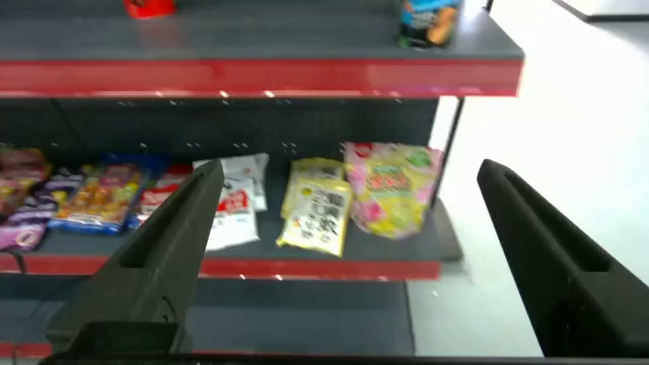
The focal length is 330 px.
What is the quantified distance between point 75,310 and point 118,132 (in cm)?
91.1

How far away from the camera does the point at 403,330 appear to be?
992mm

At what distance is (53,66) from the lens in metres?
0.383

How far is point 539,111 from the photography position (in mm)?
1900

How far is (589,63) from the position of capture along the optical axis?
6.845 feet

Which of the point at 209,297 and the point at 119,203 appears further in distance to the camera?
the point at 209,297

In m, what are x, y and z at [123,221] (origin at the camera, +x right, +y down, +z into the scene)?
(-0.442, 0.079, 0.725)

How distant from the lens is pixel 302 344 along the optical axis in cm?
96.6

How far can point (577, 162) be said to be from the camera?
67.21 inches

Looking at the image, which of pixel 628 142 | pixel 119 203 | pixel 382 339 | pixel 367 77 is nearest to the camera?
pixel 367 77

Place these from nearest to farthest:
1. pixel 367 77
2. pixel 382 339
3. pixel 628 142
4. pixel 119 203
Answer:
1. pixel 367 77
2. pixel 119 203
3. pixel 382 339
4. pixel 628 142

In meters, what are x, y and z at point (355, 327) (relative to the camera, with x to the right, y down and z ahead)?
(0.087, 0.426, 0.998)

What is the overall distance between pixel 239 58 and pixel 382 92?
166mm

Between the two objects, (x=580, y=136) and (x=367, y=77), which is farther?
(x=580, y=136)

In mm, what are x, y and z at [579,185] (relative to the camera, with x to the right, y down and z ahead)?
(1225, -2, 1620)

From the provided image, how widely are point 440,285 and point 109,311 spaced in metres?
1.310

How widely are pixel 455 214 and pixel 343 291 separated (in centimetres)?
67.0

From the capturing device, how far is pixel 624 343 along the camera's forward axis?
0.210 ft

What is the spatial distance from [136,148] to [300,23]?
631 mm

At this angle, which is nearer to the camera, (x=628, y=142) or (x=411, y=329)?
(x=411, y=329)

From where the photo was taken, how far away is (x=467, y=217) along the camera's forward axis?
4.754 ft

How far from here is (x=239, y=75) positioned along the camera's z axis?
0.377 m

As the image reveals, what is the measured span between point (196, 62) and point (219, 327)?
0.856 meters
